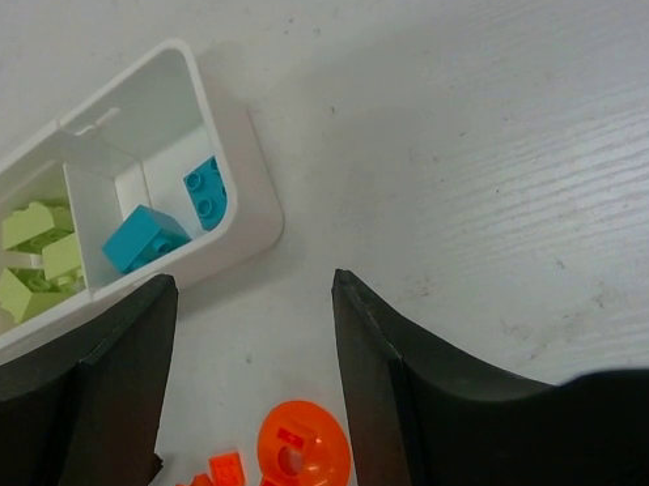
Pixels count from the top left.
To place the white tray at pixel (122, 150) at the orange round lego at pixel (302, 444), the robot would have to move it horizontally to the right in the image.
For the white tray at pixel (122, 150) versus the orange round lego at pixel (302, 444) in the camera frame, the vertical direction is up.
